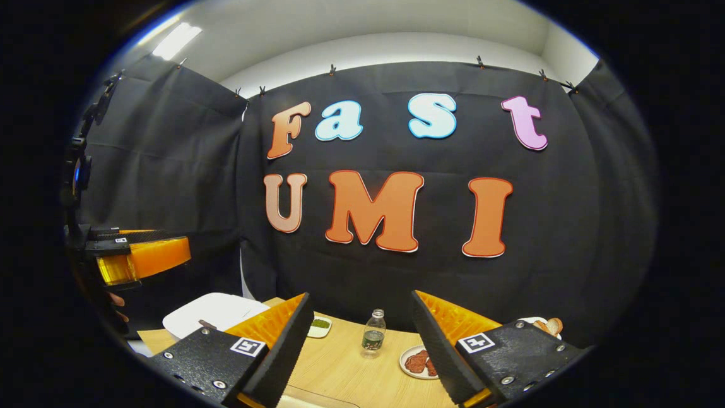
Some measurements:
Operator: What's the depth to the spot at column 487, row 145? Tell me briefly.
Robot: 0.598 meters or so.
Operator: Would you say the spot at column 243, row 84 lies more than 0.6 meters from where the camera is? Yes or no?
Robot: yes
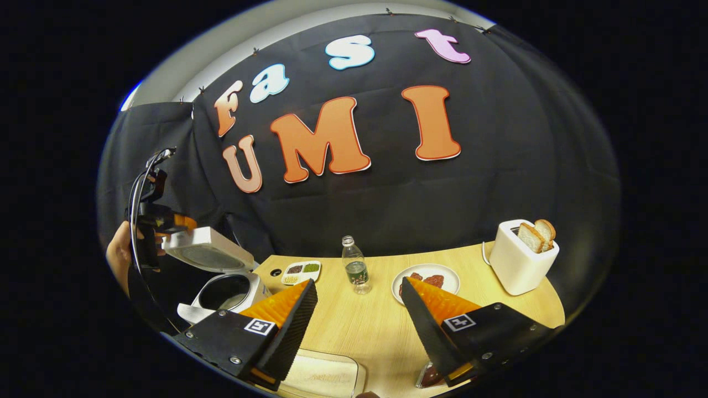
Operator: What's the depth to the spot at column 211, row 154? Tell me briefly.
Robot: 0.675 meters or so.
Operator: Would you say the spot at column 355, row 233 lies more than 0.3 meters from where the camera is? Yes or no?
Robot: yes
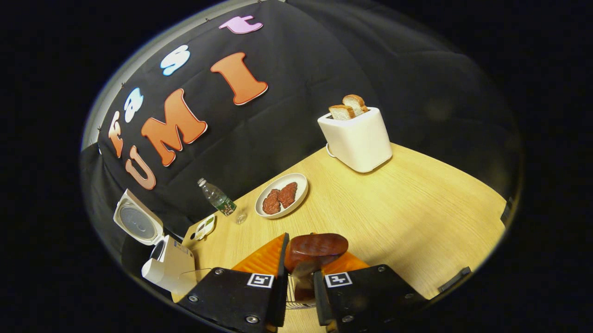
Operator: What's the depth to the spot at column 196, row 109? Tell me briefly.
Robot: 0.499 meters or so.
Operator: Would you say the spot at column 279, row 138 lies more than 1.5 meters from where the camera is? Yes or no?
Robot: no
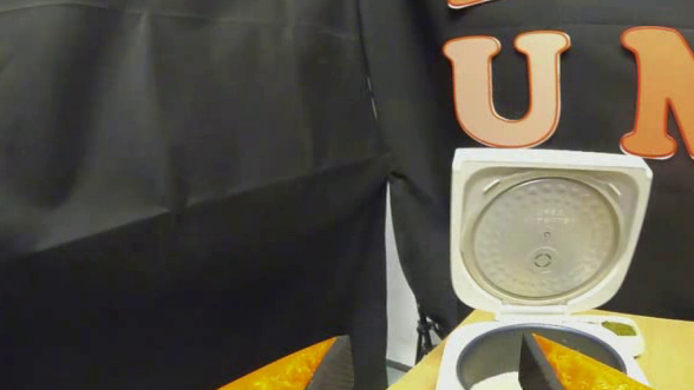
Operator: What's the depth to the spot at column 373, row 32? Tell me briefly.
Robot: 1.078 meters or so.
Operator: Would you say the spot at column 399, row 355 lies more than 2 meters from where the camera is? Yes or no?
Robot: no
